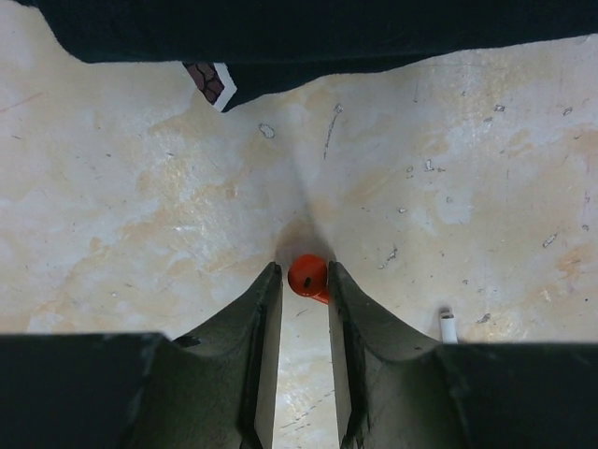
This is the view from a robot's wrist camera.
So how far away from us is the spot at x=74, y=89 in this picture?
12.2 centimetres
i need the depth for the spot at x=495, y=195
13.3 centimetres
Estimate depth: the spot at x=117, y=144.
13.1 centimetres
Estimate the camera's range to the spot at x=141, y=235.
14.8 centimetres
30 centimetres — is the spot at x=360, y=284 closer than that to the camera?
Yes
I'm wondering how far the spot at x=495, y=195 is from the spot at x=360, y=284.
6.2 centimetres
